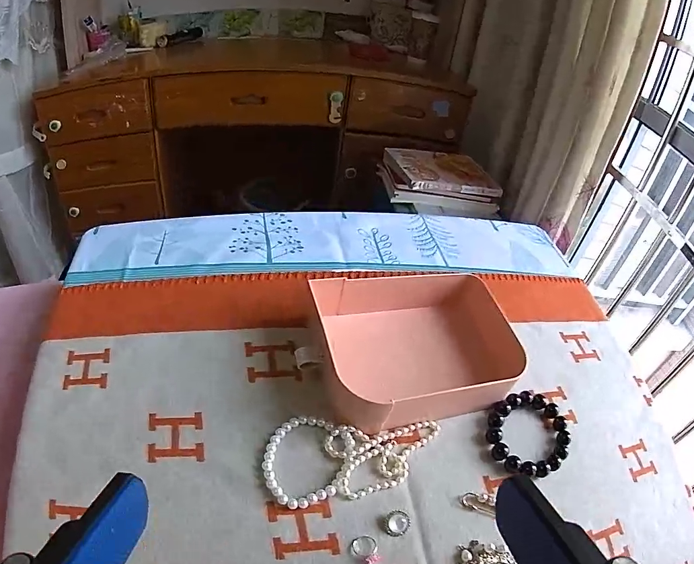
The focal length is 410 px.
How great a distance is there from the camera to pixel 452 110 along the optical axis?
3.466 feet

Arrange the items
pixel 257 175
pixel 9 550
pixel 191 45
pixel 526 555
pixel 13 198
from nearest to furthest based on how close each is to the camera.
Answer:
pixel 526 555
pixel 9 550
pixel 13 198
pixel 191 45
pixel 257 175

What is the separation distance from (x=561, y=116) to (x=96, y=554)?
89.3 cm

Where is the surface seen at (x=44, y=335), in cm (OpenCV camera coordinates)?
(-30.3, 3.9, 33.2)

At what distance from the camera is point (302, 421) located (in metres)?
0.31

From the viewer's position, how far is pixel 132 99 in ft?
2.90

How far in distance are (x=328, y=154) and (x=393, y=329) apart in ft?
3.44

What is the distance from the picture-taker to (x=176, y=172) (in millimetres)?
1172

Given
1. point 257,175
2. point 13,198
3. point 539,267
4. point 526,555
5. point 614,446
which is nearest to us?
point 526,555

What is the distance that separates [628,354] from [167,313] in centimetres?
54.0

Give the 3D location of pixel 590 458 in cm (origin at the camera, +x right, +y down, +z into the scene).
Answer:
(23.7, 15.5, 31.9)

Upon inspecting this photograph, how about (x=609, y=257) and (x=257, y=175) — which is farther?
(x=257, y=175)

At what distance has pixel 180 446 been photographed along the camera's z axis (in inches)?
11.01

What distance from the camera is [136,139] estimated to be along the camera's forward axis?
968 millimetres

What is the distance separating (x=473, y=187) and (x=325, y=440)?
75.3 centimetres

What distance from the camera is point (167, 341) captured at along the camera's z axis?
1.150ft

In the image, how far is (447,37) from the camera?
3.763ft

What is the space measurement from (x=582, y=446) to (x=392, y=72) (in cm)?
97.3

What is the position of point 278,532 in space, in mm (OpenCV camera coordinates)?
(-46, 171, 243)

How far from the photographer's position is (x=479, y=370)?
37.4 centimetres

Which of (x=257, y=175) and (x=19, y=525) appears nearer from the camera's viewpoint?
(x=19, y=525)

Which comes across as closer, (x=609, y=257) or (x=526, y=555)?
(x=526, y=555)

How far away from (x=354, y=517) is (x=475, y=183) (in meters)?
0.82
